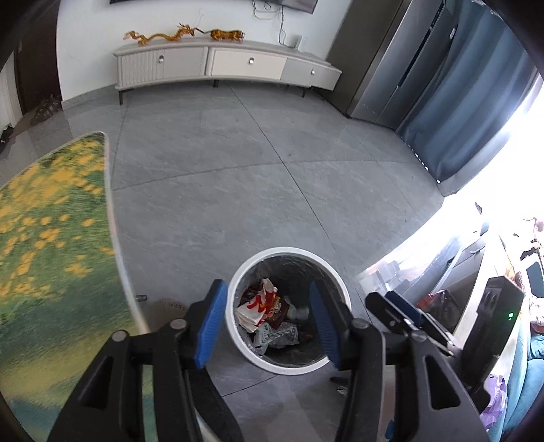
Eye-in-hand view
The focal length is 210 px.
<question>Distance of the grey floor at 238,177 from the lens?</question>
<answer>Looks like 851 mm.</answer>
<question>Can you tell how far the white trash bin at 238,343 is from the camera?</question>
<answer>298 mm or so.</answer>
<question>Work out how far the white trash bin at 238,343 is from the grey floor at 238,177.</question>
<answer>~688 mm</answer>
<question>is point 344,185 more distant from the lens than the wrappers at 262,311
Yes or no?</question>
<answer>yes</answer>
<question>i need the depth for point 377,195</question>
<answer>1079 mm.</answer>
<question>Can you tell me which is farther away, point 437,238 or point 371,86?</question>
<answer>Point 371,86 is the farther one.</answer>
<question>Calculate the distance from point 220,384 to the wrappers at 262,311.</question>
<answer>275 mm</answer>
